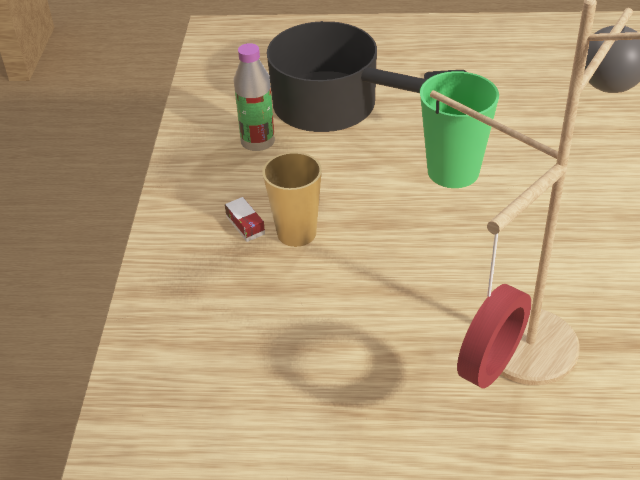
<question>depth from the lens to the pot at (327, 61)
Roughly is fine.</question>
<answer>1.6 m</answer>
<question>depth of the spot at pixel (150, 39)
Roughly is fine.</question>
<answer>3.4 m</answer>
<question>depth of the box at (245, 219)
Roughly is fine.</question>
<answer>1.3 m</answer>
